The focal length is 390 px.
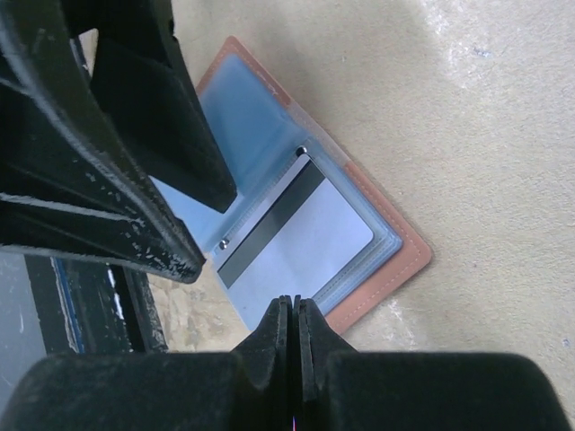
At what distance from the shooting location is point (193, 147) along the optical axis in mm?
179

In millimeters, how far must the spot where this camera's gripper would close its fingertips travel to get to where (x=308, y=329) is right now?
43

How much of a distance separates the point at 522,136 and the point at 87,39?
293mm

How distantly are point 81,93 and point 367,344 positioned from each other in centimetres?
15.6

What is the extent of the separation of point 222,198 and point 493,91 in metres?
0.128

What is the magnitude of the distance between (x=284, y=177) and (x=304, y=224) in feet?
0.085

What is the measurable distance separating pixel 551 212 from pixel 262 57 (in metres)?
0.157

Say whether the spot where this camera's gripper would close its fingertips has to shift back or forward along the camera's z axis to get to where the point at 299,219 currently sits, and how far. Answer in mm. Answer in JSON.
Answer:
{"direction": "forward", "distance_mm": 44}

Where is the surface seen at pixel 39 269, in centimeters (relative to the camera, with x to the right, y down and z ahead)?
(-21.4, 4.7, 34.0)

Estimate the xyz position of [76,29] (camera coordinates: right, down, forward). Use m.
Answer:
(-0.077, -0.068, 0.144)

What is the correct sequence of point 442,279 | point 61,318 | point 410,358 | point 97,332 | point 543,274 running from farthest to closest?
point 61,318 → point 97,332 → point 442,279 → point 543,274 → point 410,358

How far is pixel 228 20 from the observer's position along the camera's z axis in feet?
0.736

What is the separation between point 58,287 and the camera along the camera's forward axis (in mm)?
323

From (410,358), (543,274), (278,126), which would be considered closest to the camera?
(410,358)

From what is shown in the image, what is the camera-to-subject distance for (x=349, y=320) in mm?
186

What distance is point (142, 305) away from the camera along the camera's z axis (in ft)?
0.918

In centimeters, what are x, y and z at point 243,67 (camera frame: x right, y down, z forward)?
(-2.3, -7.7, 20.5)

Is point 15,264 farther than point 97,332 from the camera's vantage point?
Yes

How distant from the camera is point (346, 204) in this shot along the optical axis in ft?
0.575

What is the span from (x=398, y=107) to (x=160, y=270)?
12.3cm

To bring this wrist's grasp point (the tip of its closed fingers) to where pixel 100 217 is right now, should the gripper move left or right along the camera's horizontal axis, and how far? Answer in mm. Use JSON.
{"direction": "left", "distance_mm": 68}

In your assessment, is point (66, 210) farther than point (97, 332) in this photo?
No

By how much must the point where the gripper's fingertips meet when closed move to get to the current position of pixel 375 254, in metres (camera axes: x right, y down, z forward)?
(0.036, -0.020, 0.024)

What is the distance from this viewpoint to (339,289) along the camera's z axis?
0.180 metres

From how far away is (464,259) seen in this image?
0.162m

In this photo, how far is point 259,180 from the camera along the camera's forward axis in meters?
0.205

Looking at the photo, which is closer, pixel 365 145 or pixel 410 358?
pixel 410 358
